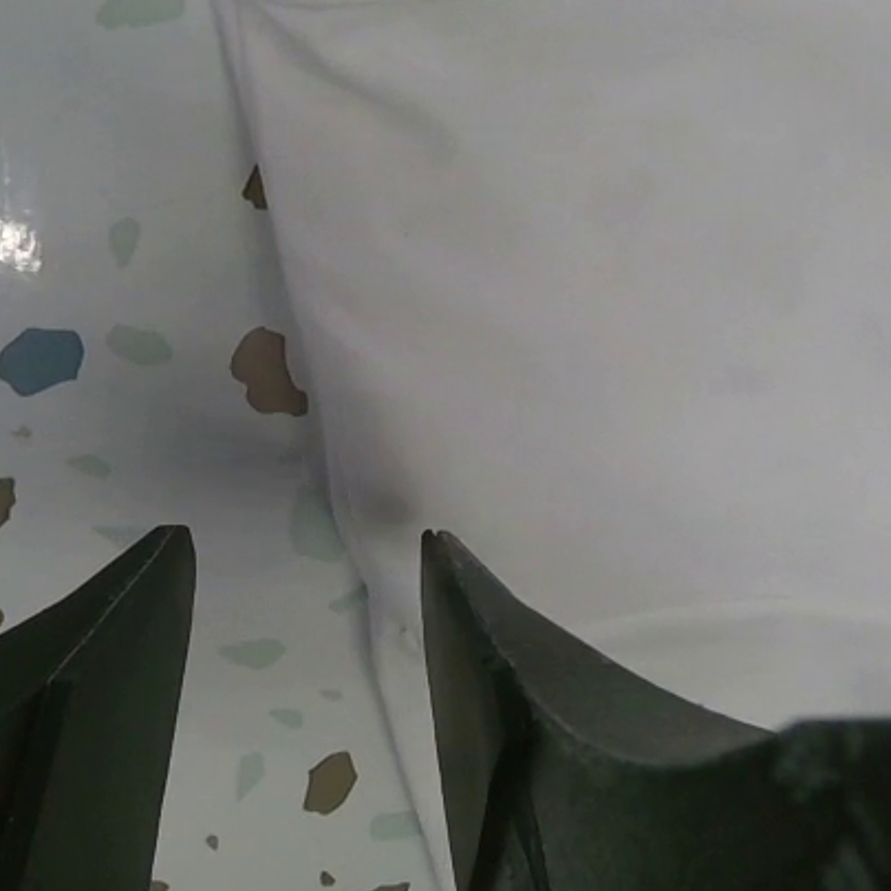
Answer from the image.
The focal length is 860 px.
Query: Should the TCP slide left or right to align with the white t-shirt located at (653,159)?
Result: right
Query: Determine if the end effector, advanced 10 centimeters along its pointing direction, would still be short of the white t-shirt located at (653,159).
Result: no
